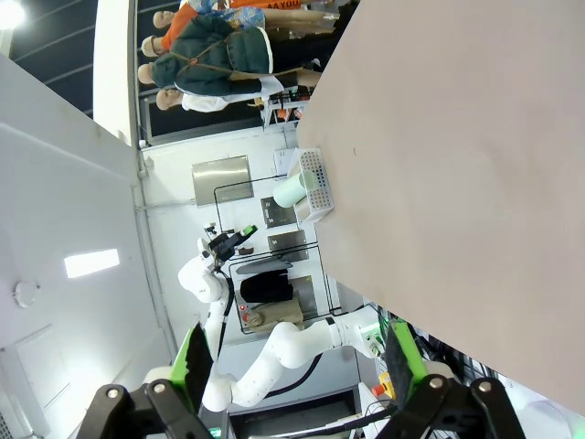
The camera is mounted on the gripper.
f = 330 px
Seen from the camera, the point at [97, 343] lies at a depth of two hundred thirty-three centimetres.
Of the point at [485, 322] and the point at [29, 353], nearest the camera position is the point at [485, 322].
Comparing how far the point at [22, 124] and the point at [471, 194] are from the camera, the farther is the point at [22, 124].
